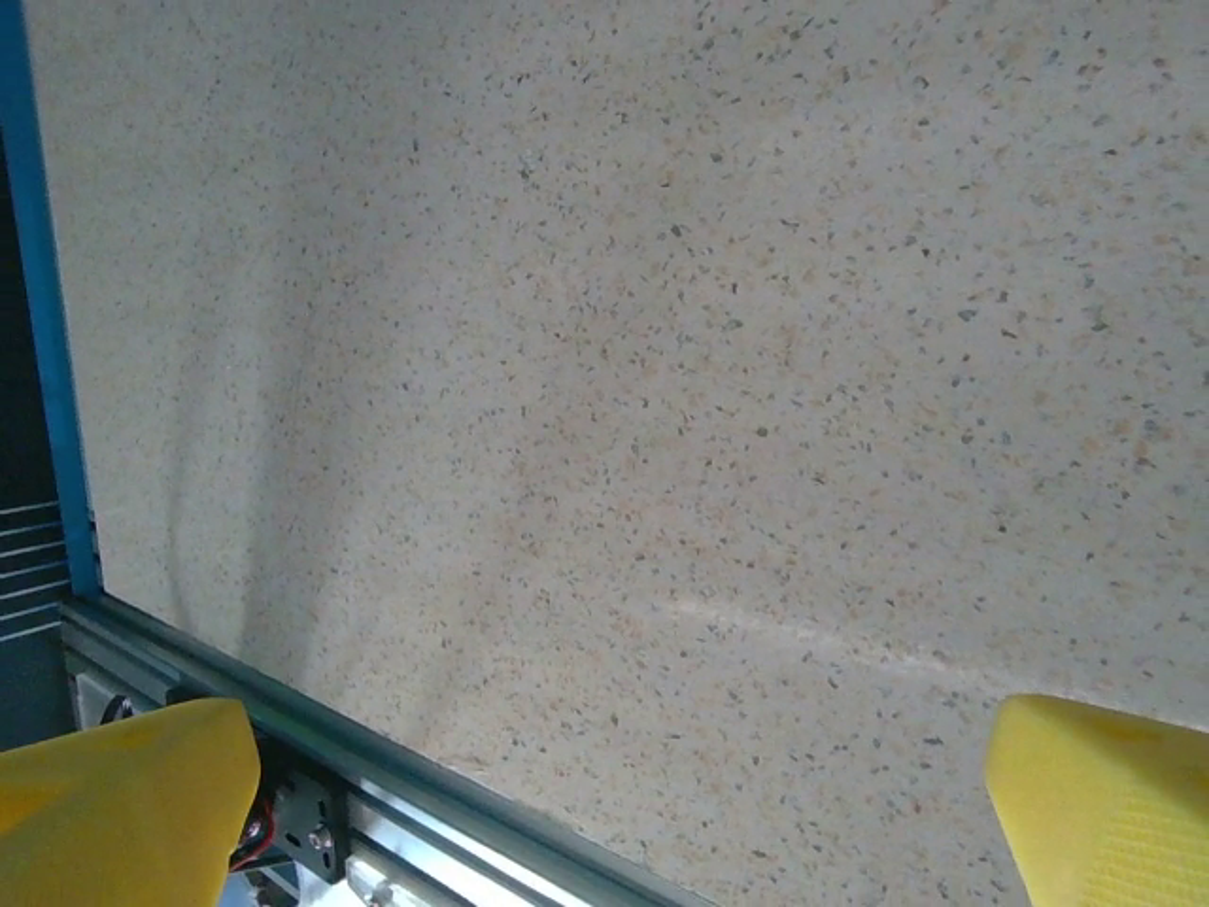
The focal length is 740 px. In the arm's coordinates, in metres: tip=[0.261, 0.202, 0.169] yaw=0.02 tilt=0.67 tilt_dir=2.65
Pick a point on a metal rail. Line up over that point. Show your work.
Metal rail: at (473, 832)
Spot straight below the gripper: (917, 510)
Gap right in the picture: about -0.204 m
Gap up in the picture: about -0.191 m
Picture right, in the arm's axes = (cos(yaw), sin(yaw)) = (cos(0.02), sin(0.02)) = (1.000, 0.020)
Picture up, in the arm's axes = (-sin(yaw), cos(yaw)) = (-0.020, 1.000)
Move = gap right * picture right + gap up * picture up = -0.204 * (1.000, 0.020) + (-0.191) * (-0.020, 1.000) = (-0.200, -0.195) m
Target = tip + move = (0.261, 0.202) + (-0.200, -0.195) = (0.061, 0.007) m
Distance to move = sqrt((-0.200)^2 + (-0.195)^2) = 0.279 m
Lined up before moving (within 0.02 m)? 0.279 >= 0.02, so no
